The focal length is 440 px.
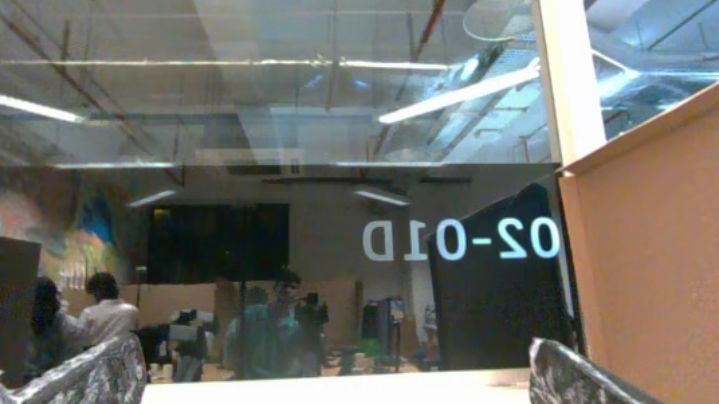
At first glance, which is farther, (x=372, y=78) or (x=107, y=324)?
(x=372, y=78)

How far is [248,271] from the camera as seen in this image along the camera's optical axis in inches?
34.95

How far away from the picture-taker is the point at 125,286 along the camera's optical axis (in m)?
0.868

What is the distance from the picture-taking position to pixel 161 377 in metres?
0.830

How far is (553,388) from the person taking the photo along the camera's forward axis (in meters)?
0.087

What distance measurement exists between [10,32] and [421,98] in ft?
3.312

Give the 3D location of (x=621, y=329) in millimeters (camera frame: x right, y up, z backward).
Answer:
(466, -227, -791)

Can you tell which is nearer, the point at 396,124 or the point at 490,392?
the point at 490,392

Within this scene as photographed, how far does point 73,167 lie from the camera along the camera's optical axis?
3.046ft

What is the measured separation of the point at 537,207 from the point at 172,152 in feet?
2.697

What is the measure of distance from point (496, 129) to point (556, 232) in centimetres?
27.2

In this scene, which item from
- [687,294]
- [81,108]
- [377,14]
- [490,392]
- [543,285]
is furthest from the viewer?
[377,14]

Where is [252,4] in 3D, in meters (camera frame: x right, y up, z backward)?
(-0.268, 0.495, -1.073)

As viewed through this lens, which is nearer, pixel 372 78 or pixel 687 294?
pixel 687 294

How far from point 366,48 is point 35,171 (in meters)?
0.822

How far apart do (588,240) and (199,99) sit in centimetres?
92.4

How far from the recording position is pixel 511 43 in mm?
1120

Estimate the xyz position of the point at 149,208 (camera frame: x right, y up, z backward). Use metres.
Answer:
(-0.450, -0.014, -0.911)

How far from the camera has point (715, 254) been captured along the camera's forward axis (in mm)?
588

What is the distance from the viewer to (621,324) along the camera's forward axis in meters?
0.790

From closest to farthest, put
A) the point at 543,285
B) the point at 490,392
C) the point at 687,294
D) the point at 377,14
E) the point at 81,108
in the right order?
the point at 687,294
the point at 490,392
the point at 543,285
the point at 81,108
the point at 377,14

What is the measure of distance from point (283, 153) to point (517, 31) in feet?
2.178

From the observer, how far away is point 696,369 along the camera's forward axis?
2.078 feet
